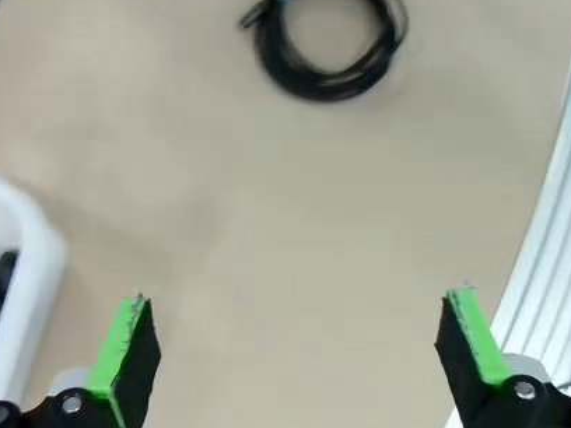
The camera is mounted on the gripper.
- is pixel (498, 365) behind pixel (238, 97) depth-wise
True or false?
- false
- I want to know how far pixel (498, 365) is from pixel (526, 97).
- ~17.3 in
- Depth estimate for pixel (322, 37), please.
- ~18.3 in
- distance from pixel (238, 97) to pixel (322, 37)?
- ~4.0 in
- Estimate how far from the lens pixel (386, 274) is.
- ~17.3 in
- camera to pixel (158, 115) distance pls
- ~17.7 in
